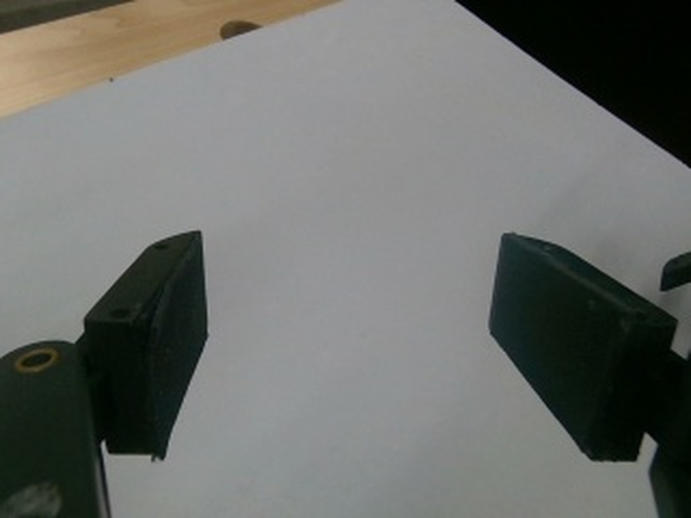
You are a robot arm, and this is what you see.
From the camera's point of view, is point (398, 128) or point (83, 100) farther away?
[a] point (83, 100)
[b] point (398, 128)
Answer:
b
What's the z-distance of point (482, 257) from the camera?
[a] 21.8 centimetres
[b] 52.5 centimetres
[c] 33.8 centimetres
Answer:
c
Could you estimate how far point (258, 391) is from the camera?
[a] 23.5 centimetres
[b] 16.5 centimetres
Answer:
a
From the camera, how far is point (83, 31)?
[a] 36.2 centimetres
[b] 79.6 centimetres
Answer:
a
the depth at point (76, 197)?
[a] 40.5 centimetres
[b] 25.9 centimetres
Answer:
b
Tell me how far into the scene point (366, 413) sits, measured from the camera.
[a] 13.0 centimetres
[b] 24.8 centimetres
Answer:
b
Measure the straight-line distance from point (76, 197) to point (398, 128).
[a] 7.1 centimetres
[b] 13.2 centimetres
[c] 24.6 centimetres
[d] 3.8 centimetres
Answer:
c
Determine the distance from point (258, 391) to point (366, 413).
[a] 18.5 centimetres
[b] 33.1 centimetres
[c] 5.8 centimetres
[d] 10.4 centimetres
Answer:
c
